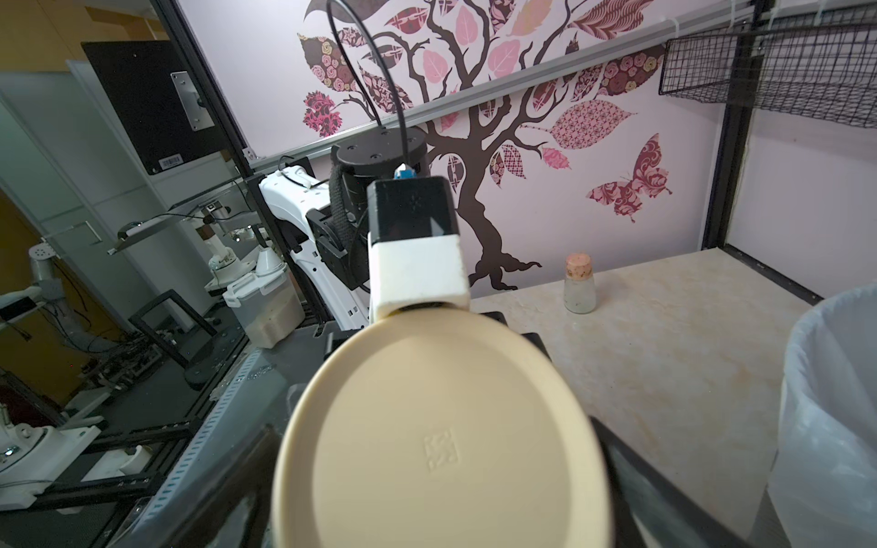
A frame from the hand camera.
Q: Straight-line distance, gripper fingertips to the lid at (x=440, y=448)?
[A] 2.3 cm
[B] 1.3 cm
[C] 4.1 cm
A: [A] 2.3 cm
